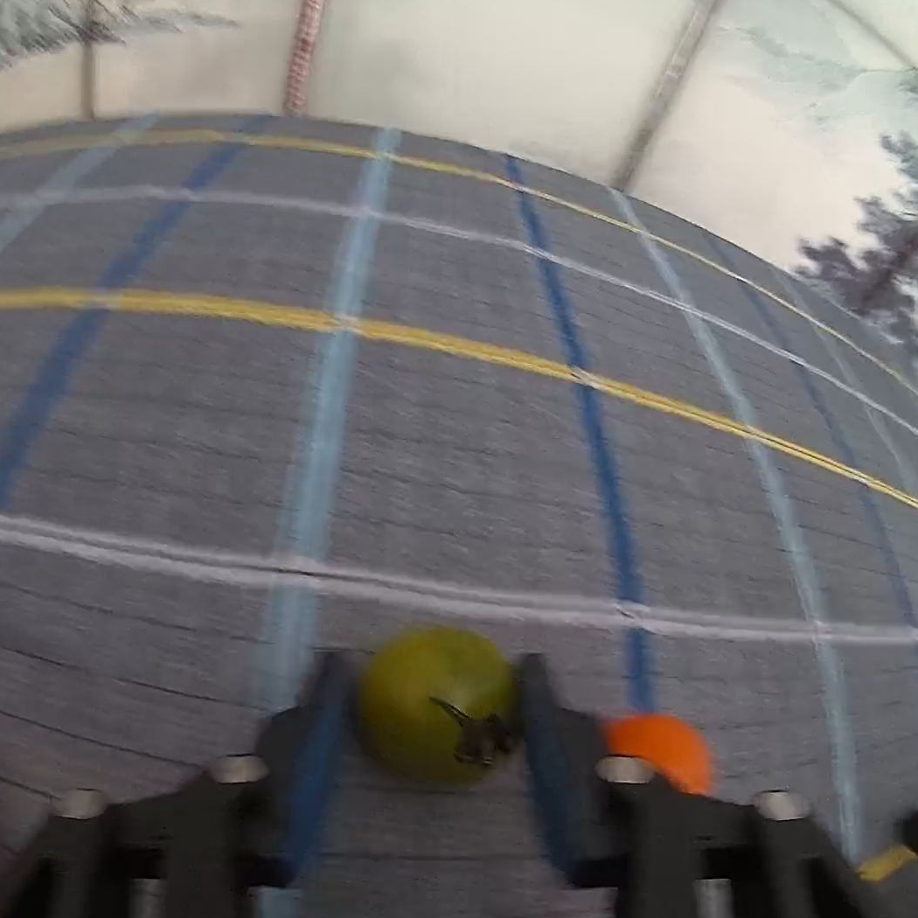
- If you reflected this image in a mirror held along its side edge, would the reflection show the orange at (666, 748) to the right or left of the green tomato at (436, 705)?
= left
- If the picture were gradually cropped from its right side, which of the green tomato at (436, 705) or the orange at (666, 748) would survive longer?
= the green tomato
